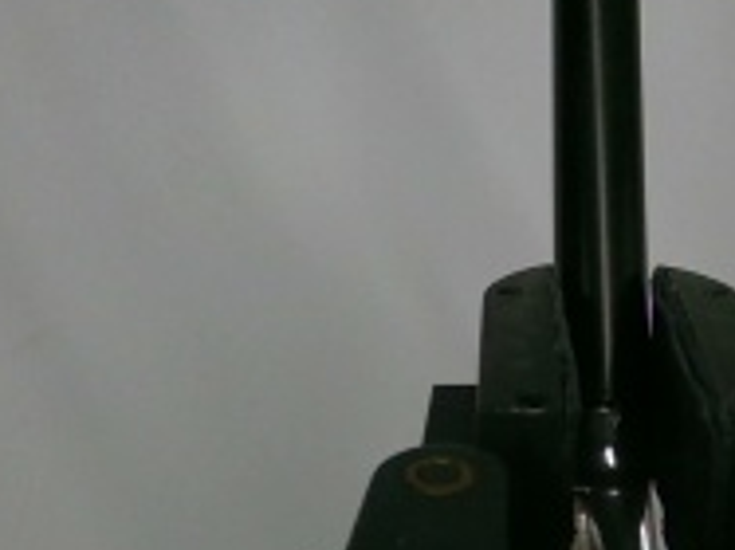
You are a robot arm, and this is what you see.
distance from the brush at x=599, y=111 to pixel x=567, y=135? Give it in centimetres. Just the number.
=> 0.4
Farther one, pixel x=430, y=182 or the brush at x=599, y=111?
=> pixel x=430, y=182
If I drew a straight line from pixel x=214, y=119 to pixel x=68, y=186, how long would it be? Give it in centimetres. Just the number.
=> 3.8
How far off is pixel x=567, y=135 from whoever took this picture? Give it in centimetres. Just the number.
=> 8.8
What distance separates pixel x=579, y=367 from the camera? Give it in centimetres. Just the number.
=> 8.6
